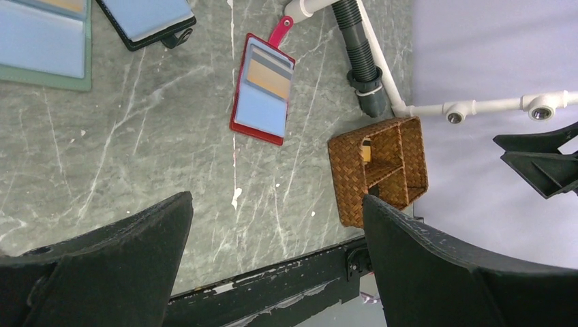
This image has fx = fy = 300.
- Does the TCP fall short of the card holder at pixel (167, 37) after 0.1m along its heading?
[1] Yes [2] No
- 1
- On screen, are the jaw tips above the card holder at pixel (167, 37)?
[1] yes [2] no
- 2
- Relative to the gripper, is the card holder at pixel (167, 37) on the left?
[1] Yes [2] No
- 1
